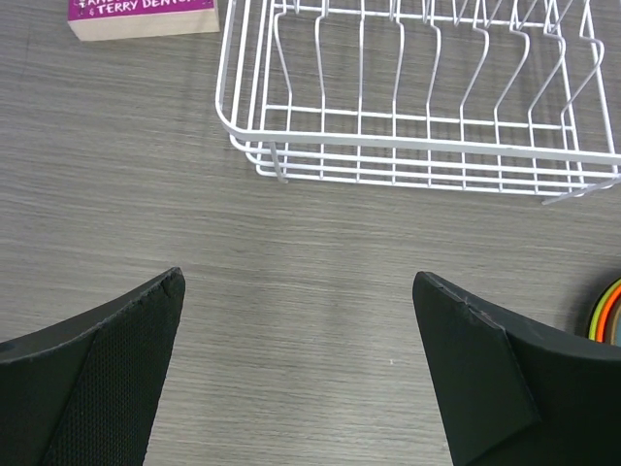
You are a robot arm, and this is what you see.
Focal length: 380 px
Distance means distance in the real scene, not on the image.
* **straight-line distance the point at (408,105) to the point at (477,123):** 2.6 inches.
* **Euclidean distance the point at (563,128) to the point at (23,293):** 19.1 inches.
* **closer one (the point at (408,105), the point at (121,287)):** The point at (121,287).
* **distance between the point at (449,184) and the point at (121,287):** 11.2 inches.
